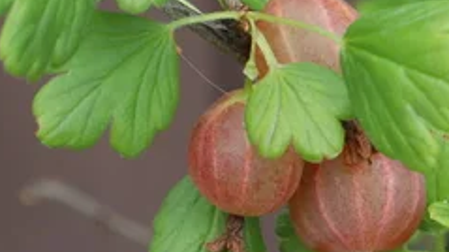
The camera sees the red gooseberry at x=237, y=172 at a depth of 0.25 metres.
